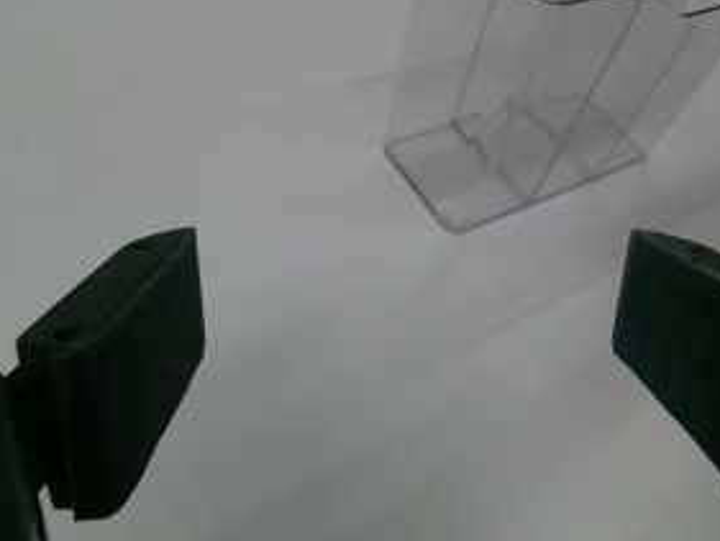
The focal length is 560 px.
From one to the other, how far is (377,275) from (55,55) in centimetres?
19.3

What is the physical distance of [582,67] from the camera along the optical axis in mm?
177

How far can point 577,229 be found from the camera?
240mm

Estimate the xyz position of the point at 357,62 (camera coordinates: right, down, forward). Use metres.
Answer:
(-0.001, -0.109, 0.290)

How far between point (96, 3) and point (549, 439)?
303 mm

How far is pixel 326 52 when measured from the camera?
0.292 meters

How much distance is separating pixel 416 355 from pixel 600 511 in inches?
2.98

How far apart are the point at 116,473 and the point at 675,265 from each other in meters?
0.088

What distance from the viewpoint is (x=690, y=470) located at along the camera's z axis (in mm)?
184

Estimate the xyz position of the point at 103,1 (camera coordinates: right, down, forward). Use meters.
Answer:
(-0.137, -0.144, 0.296)

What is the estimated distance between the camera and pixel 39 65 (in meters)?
0.261

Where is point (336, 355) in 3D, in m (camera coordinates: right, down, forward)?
(-0.008, 0.029, 0.193)

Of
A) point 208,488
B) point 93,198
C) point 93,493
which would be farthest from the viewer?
point 93,198

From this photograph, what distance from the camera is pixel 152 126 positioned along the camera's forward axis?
24.6 centimetres

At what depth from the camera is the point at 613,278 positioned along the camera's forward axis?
0.227 m

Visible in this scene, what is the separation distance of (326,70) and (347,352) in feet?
0.520

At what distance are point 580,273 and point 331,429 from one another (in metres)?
0.121

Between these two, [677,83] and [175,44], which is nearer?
[677,83]

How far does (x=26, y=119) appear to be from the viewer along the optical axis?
24.0 cm

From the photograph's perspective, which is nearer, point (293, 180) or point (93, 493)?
point (93, 493)

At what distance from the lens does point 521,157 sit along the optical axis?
0.205 meters

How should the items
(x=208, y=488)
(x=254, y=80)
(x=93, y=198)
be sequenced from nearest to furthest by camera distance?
(x=208, y=488)
(x=93, y=198)
(x=254, y=80)

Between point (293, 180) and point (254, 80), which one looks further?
point (254, 80)
